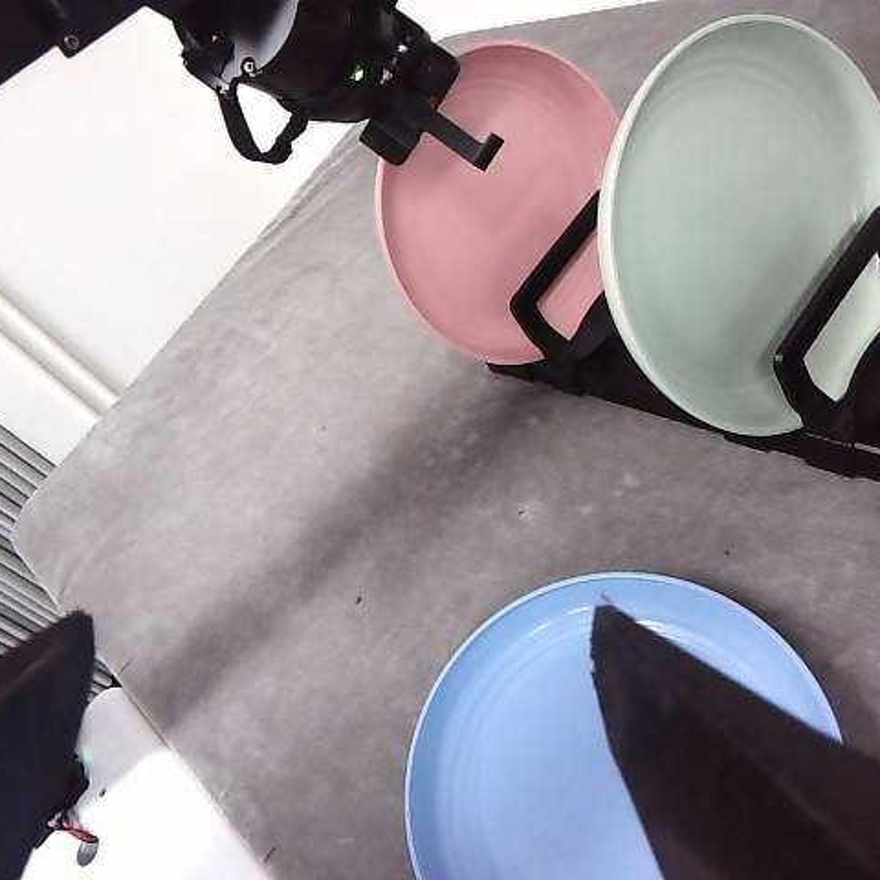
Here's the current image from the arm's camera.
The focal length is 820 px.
- in-plane offset from the tool axis to the green plate at (754, 156): right by 20.9 cm; up by 5.2 cm
- the blue plate at (517, 796) sideways correction: right by 8.5 cm
- tool-frame up/down offset to the blue plate at (517, 796): down by 23.9 cm
- forward reach from the gripper tips to the black rack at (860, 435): 27.4 cm
